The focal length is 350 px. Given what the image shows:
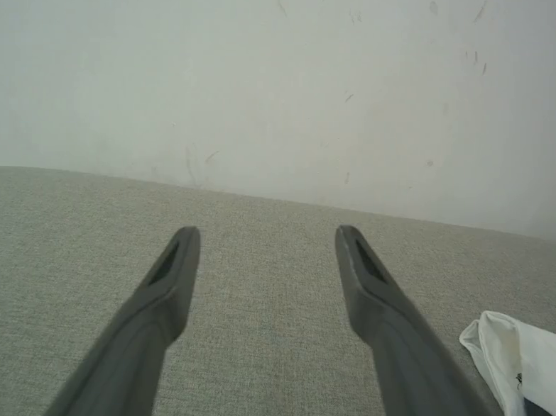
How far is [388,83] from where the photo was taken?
49.7 cm

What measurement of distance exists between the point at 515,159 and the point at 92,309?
0.616m

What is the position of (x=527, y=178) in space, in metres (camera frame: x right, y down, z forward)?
(0.415, -0.049, 0.568)

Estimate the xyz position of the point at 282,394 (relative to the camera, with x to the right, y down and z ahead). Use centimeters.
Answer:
(0.2, 11.4, 21.8)

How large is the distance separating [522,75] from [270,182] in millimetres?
411

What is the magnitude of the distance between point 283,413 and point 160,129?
46.2cm

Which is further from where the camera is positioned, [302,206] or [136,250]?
[302,206]

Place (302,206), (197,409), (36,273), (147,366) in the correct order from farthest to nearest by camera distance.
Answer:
1. (302,206)
2. (36,273)
3. (197,409)
4. (147,366)

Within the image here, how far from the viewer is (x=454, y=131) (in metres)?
0.531

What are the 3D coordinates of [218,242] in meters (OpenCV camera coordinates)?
(-0.059, 0.033, 0.346)

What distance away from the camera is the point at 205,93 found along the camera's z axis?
0.515 meters

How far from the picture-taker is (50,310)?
0.256 m

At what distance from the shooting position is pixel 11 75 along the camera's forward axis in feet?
1.663

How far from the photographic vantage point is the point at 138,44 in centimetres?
47.9

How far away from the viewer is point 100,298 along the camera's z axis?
0.882 ft

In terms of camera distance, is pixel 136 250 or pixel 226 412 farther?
pixel 136 250

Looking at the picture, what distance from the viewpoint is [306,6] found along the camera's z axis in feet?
1.464

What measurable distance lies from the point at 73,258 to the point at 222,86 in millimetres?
319

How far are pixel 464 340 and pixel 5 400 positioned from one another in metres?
0.303

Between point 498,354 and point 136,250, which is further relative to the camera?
point 136,250

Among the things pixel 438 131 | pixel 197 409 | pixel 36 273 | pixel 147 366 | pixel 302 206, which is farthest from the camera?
pixel 438 131

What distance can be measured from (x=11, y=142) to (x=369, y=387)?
0.649m

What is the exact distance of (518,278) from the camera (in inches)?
13.85
